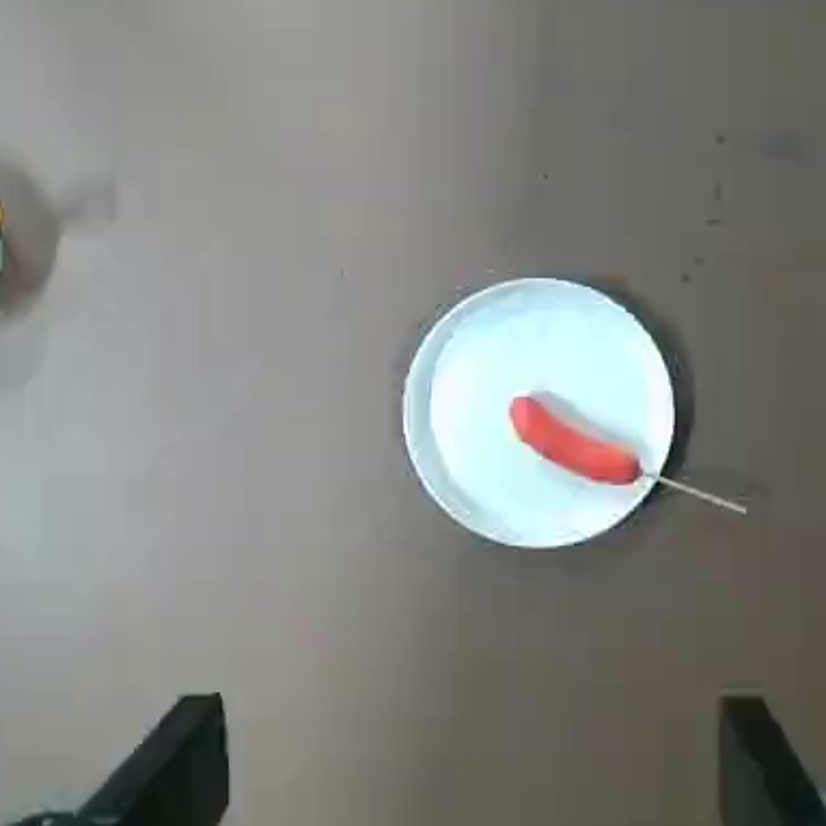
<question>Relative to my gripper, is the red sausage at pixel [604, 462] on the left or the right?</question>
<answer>I'd say right.</answer>
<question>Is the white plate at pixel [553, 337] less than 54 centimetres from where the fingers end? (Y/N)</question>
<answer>Y</answer>
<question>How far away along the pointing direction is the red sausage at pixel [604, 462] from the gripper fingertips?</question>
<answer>Looks like 40.2 centimetres.</answer>
